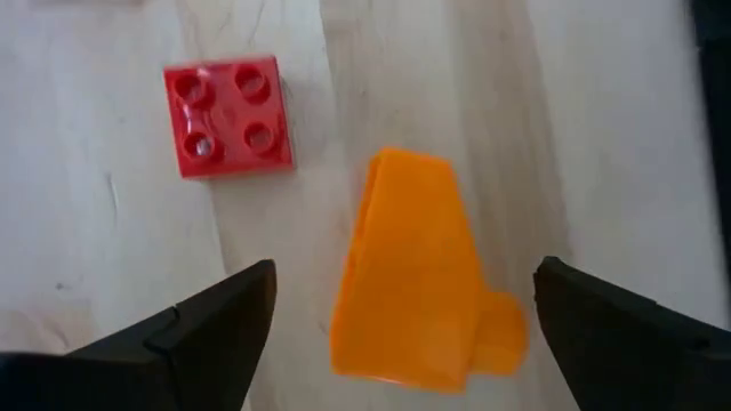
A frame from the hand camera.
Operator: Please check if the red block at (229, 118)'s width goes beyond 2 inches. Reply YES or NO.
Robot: NO
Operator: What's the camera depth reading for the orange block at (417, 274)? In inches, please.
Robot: around 3.9 inches
